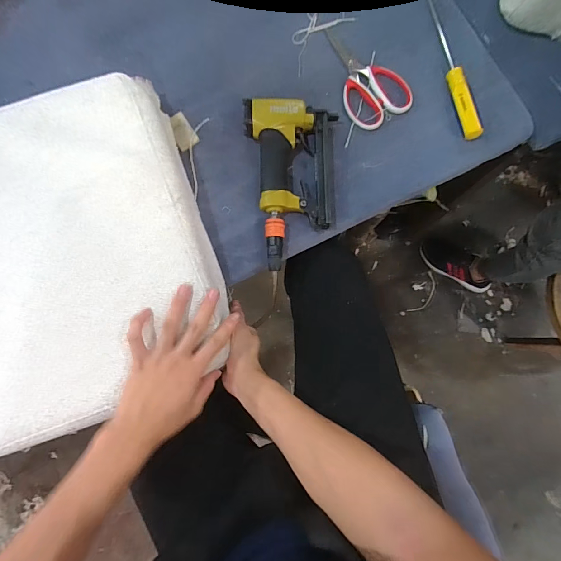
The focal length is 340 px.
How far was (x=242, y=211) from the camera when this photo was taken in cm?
52.8

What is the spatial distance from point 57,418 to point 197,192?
358mm

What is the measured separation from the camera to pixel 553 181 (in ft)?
4.48

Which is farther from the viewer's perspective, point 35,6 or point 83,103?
point 35,6

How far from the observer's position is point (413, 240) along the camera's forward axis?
1.30 meters

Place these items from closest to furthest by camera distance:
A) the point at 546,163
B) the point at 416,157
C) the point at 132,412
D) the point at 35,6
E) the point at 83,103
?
1. the point at 132,412
2. the point at 83,103
3. the point at 416,157
4. the point at 35,6
5. the point at 546,163

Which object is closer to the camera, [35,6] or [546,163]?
[35,6]

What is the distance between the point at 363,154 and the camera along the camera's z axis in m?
0.54

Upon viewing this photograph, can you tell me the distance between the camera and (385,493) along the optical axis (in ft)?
1.05

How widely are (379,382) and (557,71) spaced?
578mm

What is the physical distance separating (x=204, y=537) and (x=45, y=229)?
0.43 metres

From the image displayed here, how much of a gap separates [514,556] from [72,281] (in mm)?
1562

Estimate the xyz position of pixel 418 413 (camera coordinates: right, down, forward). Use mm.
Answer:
(220, 212, 549)

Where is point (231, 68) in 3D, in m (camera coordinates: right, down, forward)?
(-0.080, -0.348, 0.567)

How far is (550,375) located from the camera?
47.41 inches

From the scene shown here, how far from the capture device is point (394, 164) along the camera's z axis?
1.749 feet

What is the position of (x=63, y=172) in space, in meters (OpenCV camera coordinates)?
(-0.285, -0.142, 0.452)

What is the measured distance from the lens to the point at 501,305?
129.9 centimetres

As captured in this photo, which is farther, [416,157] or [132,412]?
[416,157]

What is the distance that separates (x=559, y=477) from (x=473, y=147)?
1.26 meters

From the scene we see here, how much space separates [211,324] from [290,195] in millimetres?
217

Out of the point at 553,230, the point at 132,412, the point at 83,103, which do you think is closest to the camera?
the point at 132,412

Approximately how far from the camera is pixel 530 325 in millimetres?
1228
